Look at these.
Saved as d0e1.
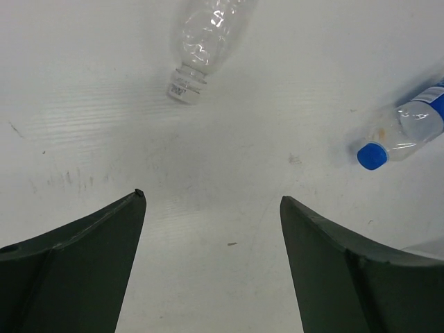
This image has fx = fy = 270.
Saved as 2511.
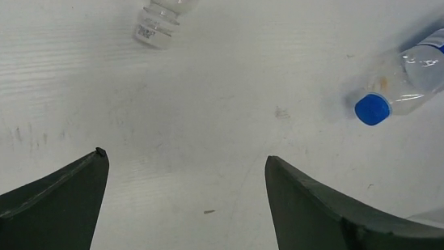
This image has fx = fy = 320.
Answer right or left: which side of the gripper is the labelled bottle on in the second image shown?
right
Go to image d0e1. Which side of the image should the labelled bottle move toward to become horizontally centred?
left
